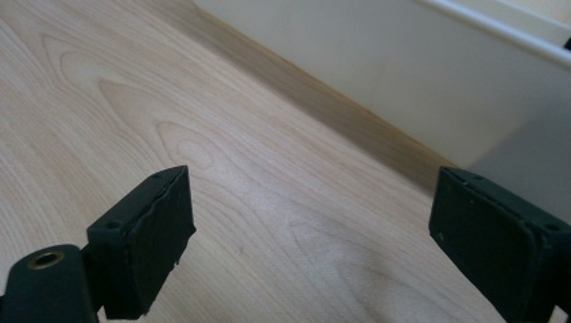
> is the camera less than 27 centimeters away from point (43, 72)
yes
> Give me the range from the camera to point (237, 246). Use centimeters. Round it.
It's roughly 14 centimeters from the lens.
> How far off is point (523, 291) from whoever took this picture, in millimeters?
About 63 millimeters.
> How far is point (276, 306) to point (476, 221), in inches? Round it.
Roughly 3 inches in a straight line.
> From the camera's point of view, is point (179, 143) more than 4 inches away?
yes
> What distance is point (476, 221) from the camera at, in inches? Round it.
The camera is 3 inches from point (476, 221).
